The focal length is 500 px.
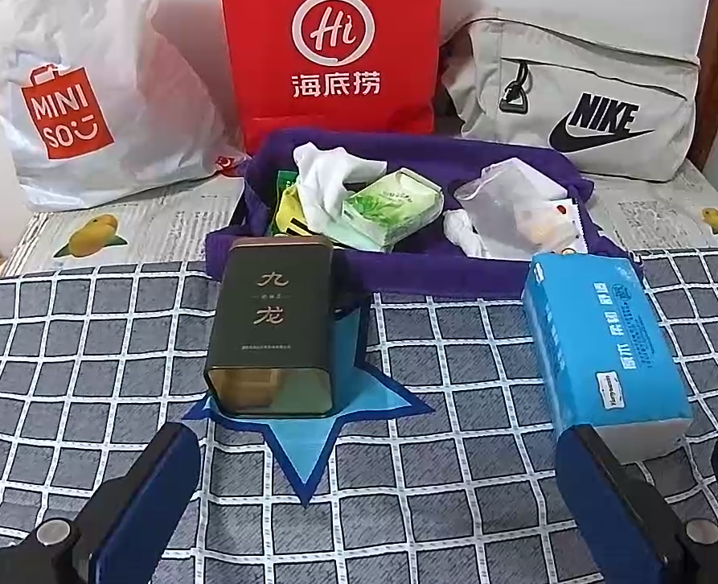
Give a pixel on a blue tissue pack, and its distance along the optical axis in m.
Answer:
[608, 348], 0.297 m

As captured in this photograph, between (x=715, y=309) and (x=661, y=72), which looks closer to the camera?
(x=715, y=309)

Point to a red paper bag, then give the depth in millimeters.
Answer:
[328, 34], 467 millimeters

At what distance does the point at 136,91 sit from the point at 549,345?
423 mm

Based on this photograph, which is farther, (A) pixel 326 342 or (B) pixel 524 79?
(B) pixel 524 79

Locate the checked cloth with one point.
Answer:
(387, 581)

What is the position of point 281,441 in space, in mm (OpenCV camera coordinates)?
(-53, 101, 321)

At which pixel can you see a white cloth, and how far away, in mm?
(326, 175), 428 mm

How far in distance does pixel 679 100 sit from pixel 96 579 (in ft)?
2.309

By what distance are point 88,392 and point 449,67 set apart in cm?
52.8

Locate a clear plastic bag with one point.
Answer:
(507, 207)

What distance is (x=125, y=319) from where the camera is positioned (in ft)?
1.261

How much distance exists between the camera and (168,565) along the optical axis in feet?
0.822

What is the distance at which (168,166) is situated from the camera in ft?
1.623

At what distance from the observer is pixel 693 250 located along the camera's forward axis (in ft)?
1.424

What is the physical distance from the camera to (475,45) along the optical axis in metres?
0.513

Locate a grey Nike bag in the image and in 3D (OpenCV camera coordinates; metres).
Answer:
(580, 99), at (0.255, -0.224, 0.500)

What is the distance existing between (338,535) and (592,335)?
210 mm

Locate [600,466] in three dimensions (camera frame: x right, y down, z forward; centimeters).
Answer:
(5.0, 3.7, 8.9)

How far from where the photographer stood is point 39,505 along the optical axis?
0.269m

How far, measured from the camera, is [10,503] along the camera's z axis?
0.266 meters

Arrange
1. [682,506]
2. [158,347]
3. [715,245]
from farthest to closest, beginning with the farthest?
[715,245], [158,347], [682,506]

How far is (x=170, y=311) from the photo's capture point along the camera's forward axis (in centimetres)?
38.9
